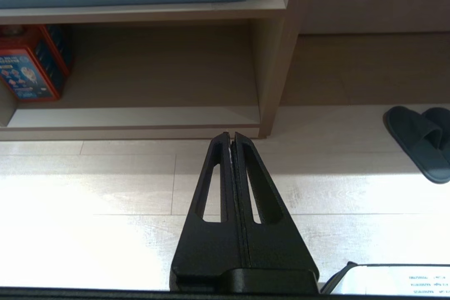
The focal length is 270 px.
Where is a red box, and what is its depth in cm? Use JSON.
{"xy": [18, 54], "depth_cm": 73.3}
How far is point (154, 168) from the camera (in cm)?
82.3
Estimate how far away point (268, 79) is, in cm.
68.3
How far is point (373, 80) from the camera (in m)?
0.981
